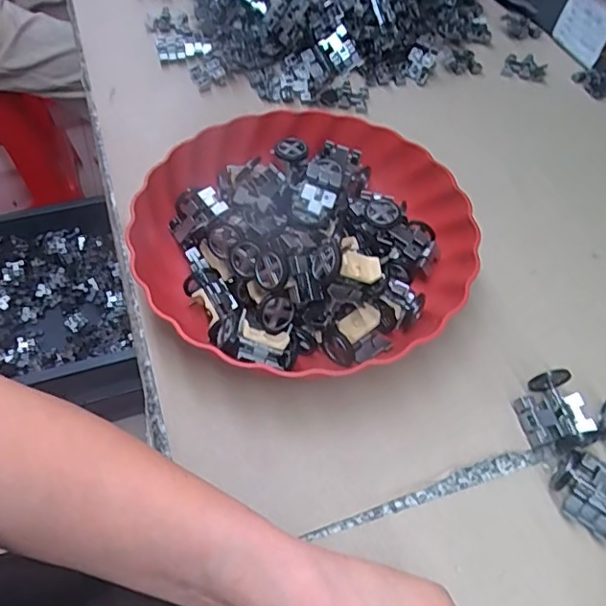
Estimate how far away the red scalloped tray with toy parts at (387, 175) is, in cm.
40.4
